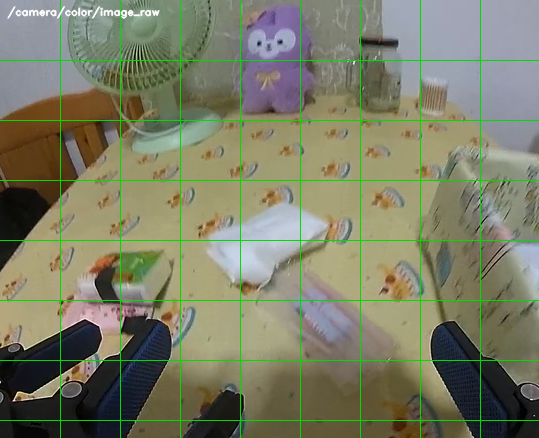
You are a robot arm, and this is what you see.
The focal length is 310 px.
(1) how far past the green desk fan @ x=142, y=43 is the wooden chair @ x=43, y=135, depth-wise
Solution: about 15.1 inches
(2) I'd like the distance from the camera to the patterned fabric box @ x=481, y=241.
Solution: about 5.5 inches
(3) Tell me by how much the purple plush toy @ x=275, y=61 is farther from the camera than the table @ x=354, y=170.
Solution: about 5.7 inches
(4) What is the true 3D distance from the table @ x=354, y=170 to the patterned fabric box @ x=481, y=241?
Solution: about 9.6 inches
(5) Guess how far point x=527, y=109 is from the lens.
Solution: about 21.8 inches
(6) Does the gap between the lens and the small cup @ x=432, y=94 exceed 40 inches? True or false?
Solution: false
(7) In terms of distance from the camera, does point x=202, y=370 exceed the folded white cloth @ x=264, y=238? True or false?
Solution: false
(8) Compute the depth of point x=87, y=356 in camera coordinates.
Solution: about 5.1 inches
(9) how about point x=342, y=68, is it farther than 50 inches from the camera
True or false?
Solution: false
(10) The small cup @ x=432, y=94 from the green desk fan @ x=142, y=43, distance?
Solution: about 19.3 inches
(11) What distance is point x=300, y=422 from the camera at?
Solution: about 6.2 inches
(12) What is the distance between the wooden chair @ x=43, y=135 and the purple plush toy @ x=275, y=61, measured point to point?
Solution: about 28.3 inches
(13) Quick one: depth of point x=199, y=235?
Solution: about 12.2 inches
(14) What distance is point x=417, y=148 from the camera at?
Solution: about 16.0 inches
